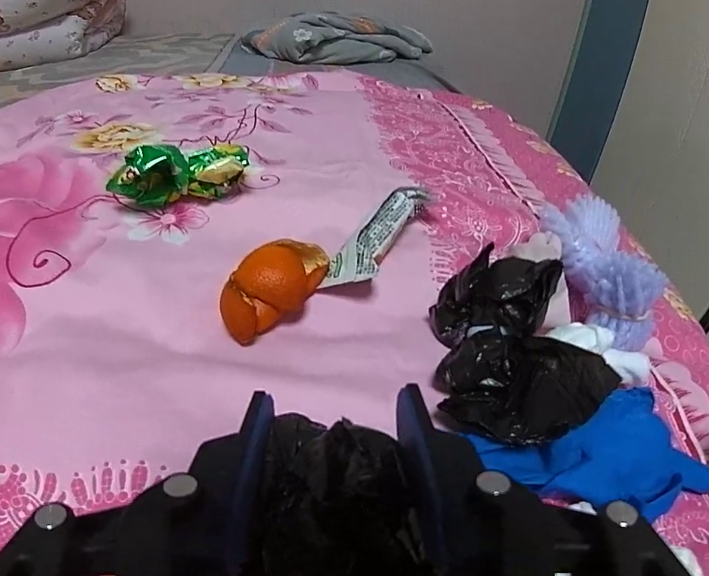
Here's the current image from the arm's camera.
I'd like the distance from the camera to the surface at (648, 213). [inches]
44.6 inches
Estimate the depth separation of the surface at (660, 503) relative to the surface at (457, 474). [inches]
2.1 inches
Estimate the distance between the camera and the surface at (474, 527). [inches]
2.7 inches
Given 5 inches, is the surface at (68, 206) nearer the camera than that?
No
Of the surface at (563, 560) and the surface at (133, 48), is the latter farther from the camera?
Yes
What's the straight distance from the surface at (660, 503) over to the surface at (648, 213)? [inches]
51.7 inches
